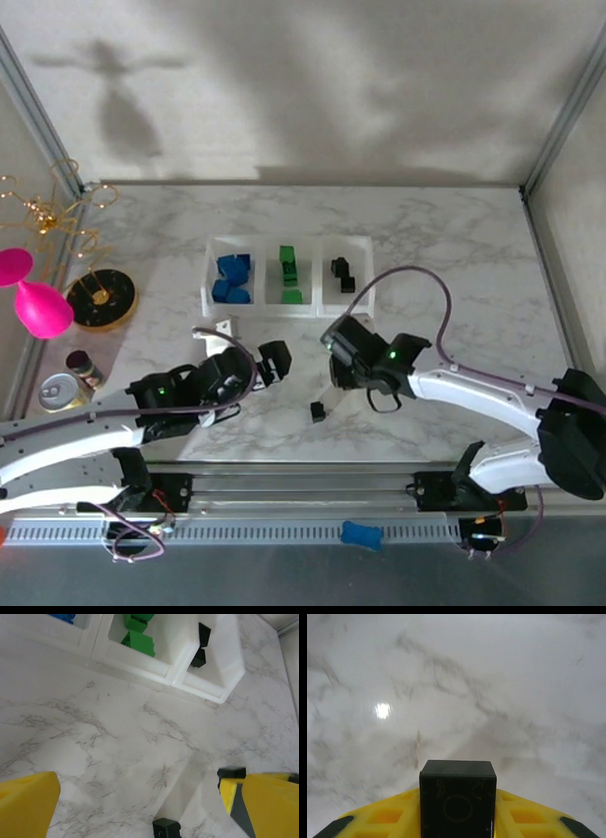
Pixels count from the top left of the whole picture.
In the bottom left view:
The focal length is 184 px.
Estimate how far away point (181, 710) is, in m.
0.316
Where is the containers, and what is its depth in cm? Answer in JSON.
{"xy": [209, 693], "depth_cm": 31.2}
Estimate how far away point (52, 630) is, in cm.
19.0
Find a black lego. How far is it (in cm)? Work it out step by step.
Position in the image: (167, 829)
Edge pixels: (152, 828), (180, 828)
Size in pixels = 180 - 152 = 28 px
Physical size ≈ 3.5 cm
Depth = focal length * physical size / size in pixels = 184 * 3.5 / 28 = 23.0 cm
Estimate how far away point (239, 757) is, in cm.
37.1
